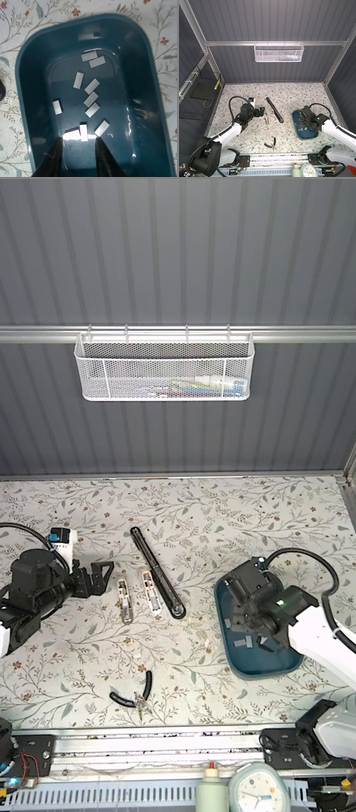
in gripper frame, up/down to the teal tray seen at 19,69, in m? 0.050 up
left or right to line up w/ the teal tray seen at 19,69? left
How deep is the teal tray seen at 19,69 relative to the fingertips, in the gripper's pointing direction, in m? Digits only. 0.056
